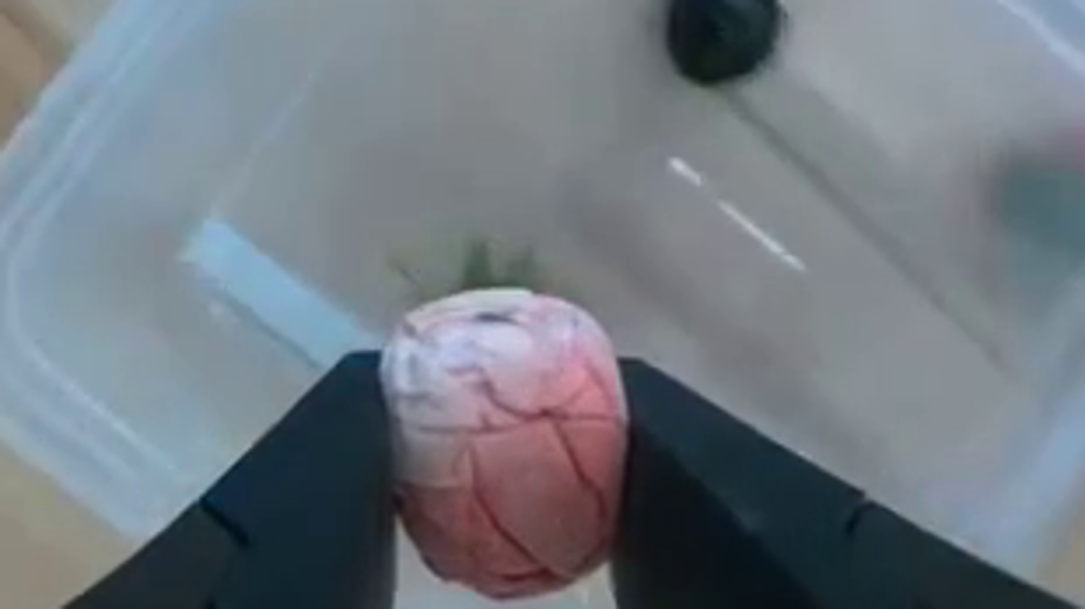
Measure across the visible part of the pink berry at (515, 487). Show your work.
Real size ≈ 2.5 cm
Edge pixels: (492, 292), (529, 598)
Size in the image = √((529 - 492)² + (598 - 292)²) = 308 px
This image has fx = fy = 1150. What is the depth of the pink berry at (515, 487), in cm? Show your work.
Distance from the camera = focal length · real size / size in the image = 1150 · 2.5 / 308 = 9.3 cm
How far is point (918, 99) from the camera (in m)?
0.249
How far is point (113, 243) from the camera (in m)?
0.250
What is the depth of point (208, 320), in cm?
25.0
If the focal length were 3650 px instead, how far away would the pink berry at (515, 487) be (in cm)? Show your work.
Distance from the camera = focal length · real size / size in the image = 3650 · 2.5 / 308 = 29.6 cm
